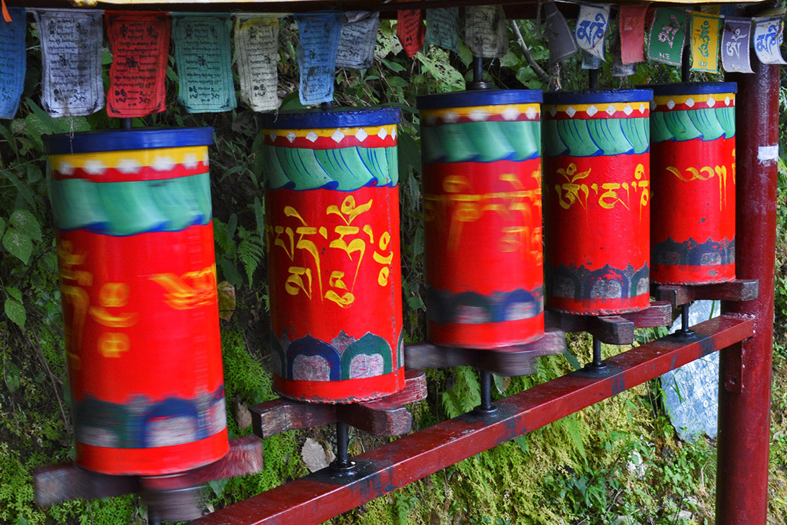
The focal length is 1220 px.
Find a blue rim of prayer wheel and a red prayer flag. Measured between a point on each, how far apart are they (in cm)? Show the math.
Blue rim of prayer wheel: at (128, 140), depth ≈ 194.6 cm
Red prayer flag: at (137, 62), depth ≈ 200.8 cm
Offset in the image plane ≈ 13.4 cm
Depth offset = 200.8 - 194.6 = 6.2 cm
Straight-line distance = √(offset in the image plane² + depth offset²) = √(13.4² + 6.2²) = 14.8 cm
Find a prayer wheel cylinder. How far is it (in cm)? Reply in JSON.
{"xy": [138, 297], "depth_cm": 197.9}
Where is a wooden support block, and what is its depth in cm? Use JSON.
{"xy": [348, 412], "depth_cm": 229.3}
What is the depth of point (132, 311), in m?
1.980
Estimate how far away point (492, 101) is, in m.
2.353
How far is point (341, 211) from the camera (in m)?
2.184
